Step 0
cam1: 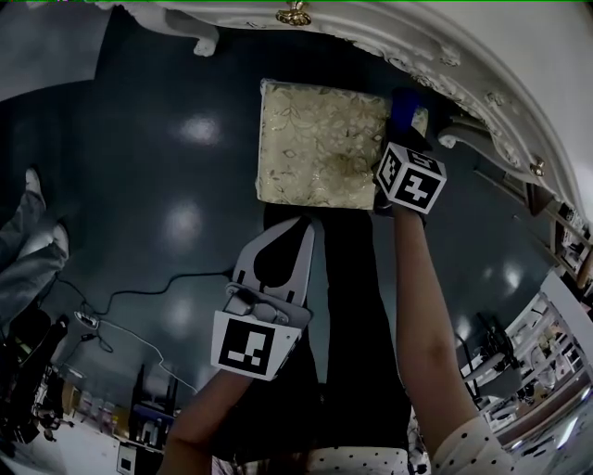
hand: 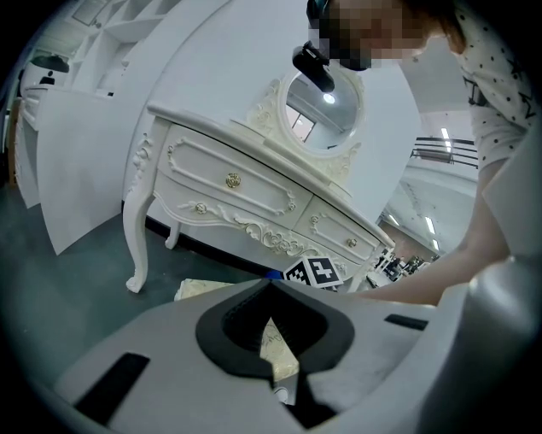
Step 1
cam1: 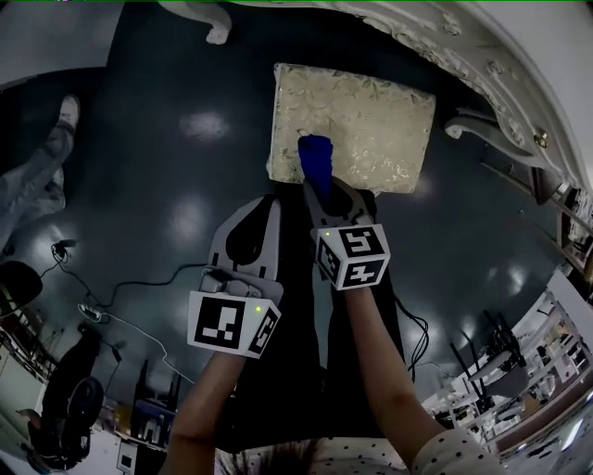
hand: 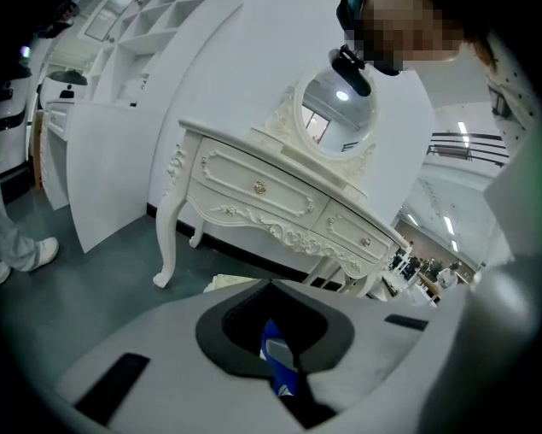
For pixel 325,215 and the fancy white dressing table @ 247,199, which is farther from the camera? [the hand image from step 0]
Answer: pixel 325,215
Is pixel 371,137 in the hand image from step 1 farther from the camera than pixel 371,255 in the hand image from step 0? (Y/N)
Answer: Y
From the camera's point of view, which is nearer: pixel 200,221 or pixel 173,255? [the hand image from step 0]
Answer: pixel 200,221
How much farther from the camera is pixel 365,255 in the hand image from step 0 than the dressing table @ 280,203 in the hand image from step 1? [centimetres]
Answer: 6
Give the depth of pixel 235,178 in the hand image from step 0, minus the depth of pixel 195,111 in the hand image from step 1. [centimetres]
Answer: -31
